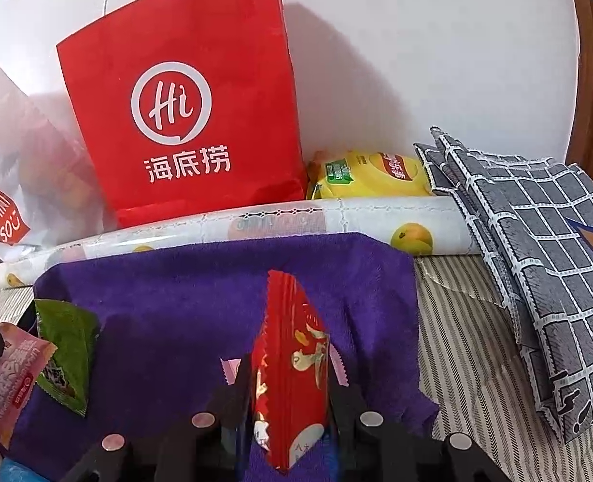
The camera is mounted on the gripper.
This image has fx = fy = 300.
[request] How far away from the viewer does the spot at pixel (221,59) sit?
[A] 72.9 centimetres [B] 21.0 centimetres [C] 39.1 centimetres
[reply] B
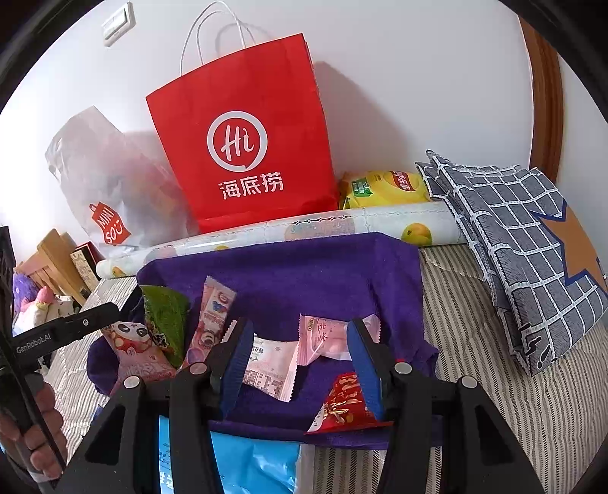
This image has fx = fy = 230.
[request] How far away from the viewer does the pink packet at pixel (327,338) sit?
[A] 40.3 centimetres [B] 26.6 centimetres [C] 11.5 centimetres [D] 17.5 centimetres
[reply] D
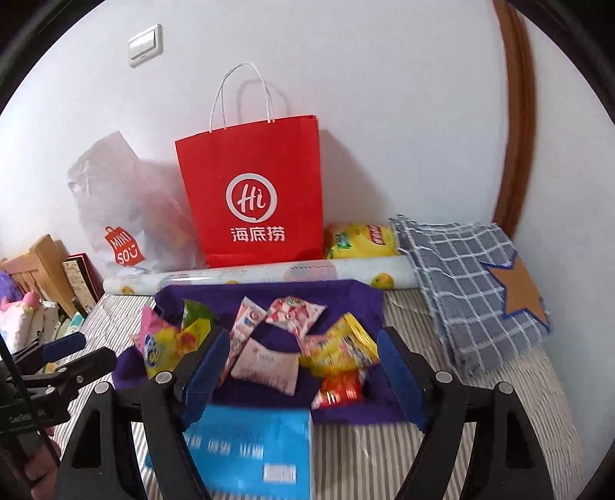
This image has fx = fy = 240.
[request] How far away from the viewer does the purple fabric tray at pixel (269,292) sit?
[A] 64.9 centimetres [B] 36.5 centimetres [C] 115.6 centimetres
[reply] B
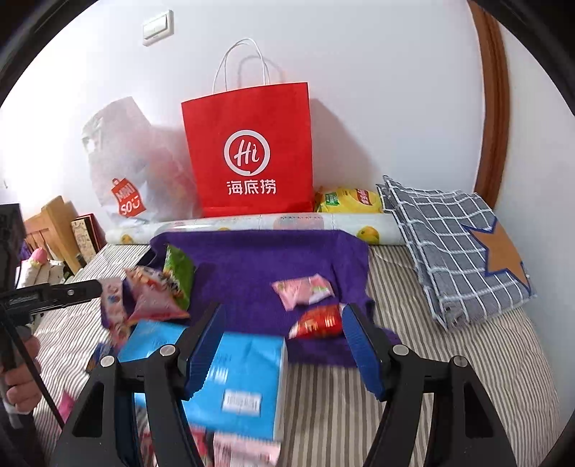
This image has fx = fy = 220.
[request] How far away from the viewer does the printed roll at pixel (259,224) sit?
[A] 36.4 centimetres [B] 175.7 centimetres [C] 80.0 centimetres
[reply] A
